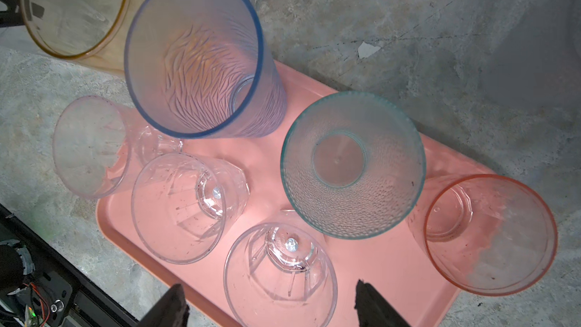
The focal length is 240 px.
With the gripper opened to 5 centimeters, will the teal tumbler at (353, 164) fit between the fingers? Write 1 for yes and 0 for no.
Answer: 0
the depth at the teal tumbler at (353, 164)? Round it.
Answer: 0.14 meters
